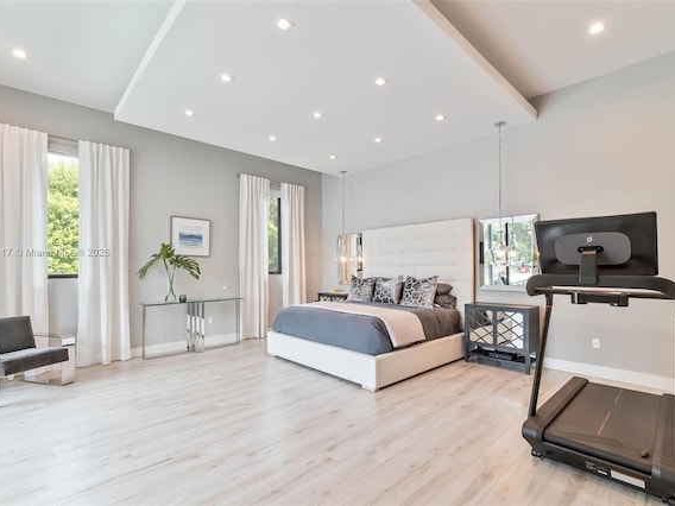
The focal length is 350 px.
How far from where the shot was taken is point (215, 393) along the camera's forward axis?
11.4 ft

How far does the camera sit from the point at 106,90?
4.20m

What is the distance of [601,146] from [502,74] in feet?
4.53

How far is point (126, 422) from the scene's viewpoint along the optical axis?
9.36 feet

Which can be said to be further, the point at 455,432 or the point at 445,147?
the point at 445,147

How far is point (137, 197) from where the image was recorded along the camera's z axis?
5.04 m

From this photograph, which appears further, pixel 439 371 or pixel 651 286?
pixel 439 371

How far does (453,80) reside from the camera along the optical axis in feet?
11.0

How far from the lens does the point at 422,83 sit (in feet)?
11.2

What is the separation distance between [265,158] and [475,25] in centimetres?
404

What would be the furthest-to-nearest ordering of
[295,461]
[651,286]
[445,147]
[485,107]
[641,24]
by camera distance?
[445,147] > [485,107] > [641,24] > [295,461] > [651,286]

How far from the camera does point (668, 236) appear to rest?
353cm

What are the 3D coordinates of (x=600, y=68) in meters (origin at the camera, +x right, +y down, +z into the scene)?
(2.84, -1.99, 3.79)

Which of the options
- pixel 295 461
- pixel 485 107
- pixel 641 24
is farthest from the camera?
pixel 485 107

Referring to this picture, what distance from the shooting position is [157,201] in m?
5.23

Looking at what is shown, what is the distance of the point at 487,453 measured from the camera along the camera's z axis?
2.34m

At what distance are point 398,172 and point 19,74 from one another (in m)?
5.04

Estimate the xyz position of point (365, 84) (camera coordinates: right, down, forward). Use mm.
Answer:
(273, -1639, 3429)

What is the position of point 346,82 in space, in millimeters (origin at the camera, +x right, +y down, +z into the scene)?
(86, -1637, 3379)

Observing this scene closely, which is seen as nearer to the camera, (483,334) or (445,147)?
(483,334)

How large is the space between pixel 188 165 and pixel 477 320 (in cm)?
484

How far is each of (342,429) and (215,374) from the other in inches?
79.7

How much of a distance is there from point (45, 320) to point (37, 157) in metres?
1.94
